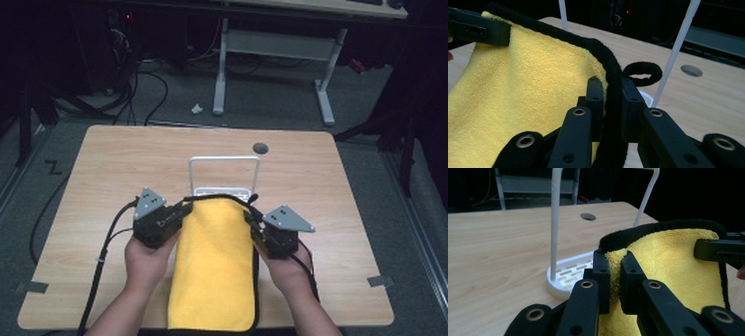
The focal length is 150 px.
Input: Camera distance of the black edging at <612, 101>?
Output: approx. 0.085 metres
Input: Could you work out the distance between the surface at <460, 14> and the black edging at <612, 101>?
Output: approx. 0.148 metres
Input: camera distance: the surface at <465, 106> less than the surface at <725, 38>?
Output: yes
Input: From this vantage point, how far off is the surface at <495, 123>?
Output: approx. 0.142 metres
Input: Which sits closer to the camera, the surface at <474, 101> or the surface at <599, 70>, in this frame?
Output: the surface at <599, 70>
